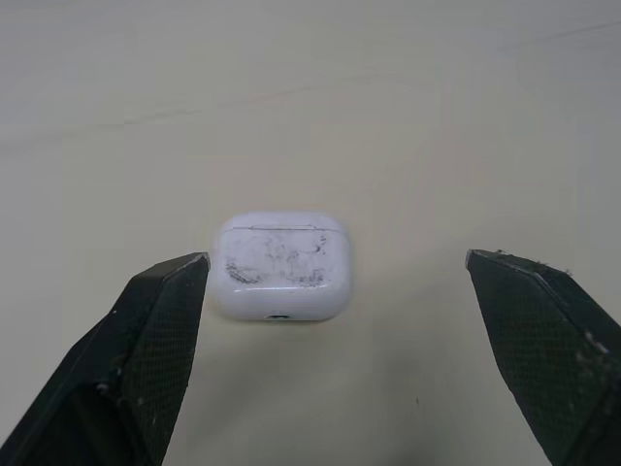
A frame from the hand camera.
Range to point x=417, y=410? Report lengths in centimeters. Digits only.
10.5
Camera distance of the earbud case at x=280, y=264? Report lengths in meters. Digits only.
0.135
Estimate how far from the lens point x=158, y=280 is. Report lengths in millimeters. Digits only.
74
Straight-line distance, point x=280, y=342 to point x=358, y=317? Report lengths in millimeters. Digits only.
30
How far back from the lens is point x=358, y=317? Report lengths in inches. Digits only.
5.6
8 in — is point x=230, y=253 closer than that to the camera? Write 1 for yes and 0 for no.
1
